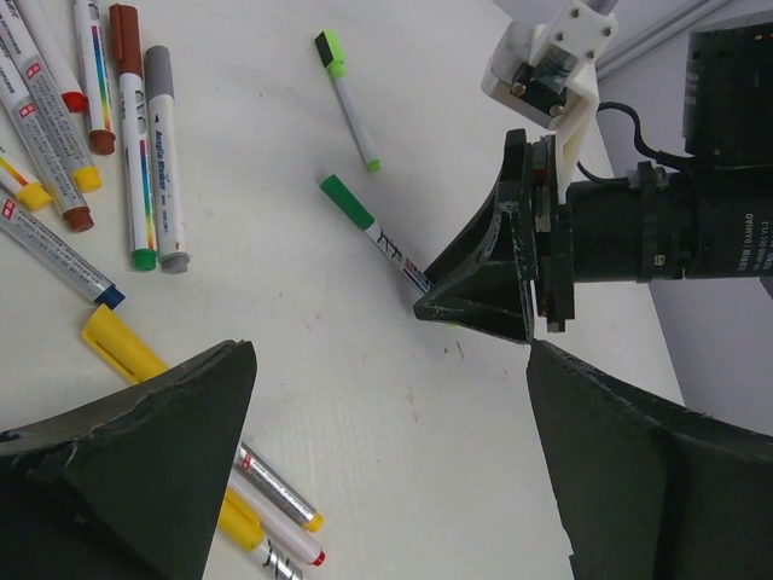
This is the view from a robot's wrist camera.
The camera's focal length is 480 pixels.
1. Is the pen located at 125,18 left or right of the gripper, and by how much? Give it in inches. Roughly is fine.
Estimate: 5in left.
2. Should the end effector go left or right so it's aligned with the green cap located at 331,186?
Left, judging by the image.
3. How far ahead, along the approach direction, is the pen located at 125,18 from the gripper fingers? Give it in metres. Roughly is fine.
0.17m ahead.
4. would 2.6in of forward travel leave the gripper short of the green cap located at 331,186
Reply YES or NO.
YES.
